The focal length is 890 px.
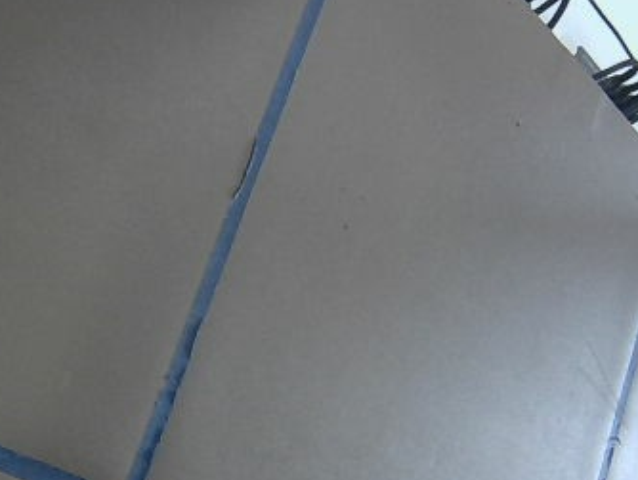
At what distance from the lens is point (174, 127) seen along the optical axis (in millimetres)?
430

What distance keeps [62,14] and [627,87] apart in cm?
55.6

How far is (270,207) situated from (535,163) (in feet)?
0.793

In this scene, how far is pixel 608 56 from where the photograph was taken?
862 mm

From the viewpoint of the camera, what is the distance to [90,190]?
0.396 metres

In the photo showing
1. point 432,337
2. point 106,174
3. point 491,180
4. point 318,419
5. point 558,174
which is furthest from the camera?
point 558,174

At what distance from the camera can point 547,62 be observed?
648 mm

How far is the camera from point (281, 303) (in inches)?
18.57

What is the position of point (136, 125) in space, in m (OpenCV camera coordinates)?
(-0.085, -0.054, 0.415)

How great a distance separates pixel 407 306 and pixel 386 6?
0.573 feet

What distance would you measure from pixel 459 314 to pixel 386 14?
0.615 ft

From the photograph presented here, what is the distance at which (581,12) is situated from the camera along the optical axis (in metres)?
0.836

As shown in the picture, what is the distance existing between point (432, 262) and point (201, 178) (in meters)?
0.179

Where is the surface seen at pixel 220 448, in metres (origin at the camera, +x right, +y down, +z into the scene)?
(-0.049, 0.105, 0.438)

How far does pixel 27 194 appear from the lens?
1.228 ft

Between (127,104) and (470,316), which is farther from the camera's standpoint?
(470,316)

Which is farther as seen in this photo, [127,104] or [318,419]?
[318,419]

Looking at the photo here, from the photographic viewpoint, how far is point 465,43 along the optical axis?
587 millimetres

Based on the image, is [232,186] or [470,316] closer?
[232,186]

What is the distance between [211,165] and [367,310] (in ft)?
0.439

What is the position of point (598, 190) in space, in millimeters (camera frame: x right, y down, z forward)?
(205, -35, 691)

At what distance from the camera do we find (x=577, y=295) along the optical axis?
2.190 ft

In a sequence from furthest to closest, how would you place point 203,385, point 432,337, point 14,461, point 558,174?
1. point 558,174
2. point 432,337
3. point 203,385
4. point 14,461
